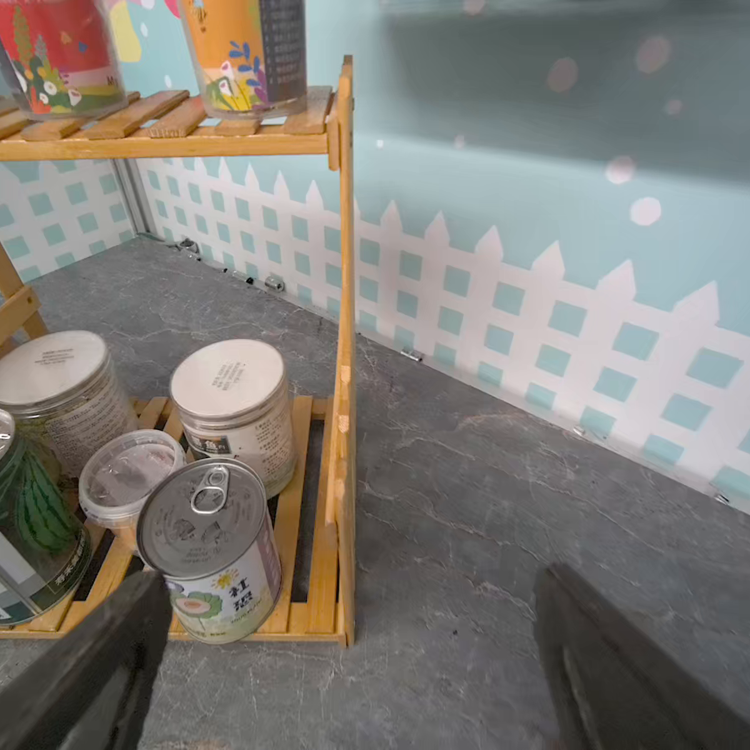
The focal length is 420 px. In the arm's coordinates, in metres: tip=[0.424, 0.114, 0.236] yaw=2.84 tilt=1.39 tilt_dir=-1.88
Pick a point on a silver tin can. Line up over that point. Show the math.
Silver tin can: pixel (231, 379)
Spot straight below the gripper: below the picture
Offset right in the picture: about -0.088 m
Offset up in the picture: about 0.197 m
Picture right, in the arm's axes = (cos(yaw), sin(yaw)) = (cos(2.84), sin(2.84)) = (-0.955, 0.297)
Picture up, in the arm's axes = (-sin(yaw), cos(yaw)) = (-0.297, -0.955)
Move = offset right * picture right + offset up * picture up = -0.088 * (-0.955, 0.297) + 0.197 * (-0.297, -0.955) = (0.026, -0.214) m
New position = tip + move = (0.424, 0.114) + (0.026, -0.214) = (0.450, -0.100) m
Length of the move = sqrt(0.026^2 + (-0.214)^2) = 0.216 m
Lined up before the move (within 0.02 m)? 0.216 >= 0.02, so no
